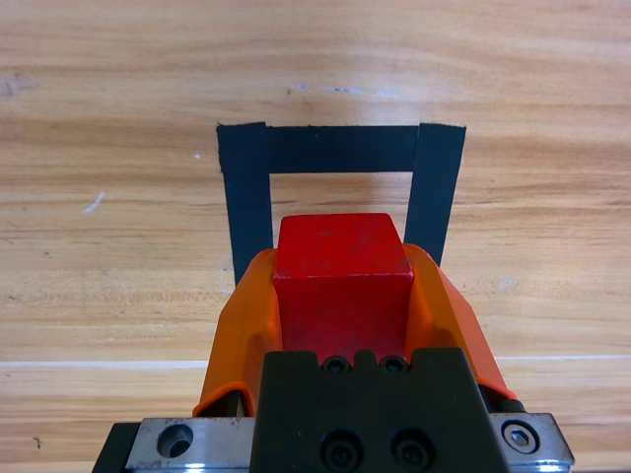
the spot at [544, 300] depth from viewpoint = 20.3cm
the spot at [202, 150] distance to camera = 16.2cm
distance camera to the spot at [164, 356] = 21.5cm
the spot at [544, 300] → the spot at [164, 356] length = 20.9cm
